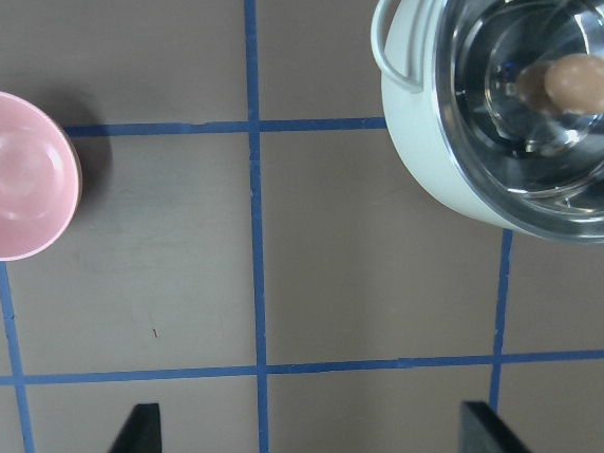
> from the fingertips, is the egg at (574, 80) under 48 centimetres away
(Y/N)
Y
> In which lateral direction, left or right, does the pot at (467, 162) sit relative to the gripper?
The pot at (467, 162)? right.
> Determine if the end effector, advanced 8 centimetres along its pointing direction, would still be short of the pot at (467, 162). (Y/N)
Y
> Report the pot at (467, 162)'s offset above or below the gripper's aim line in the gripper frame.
It's 9.0 centimetres up in the gripper's frame.
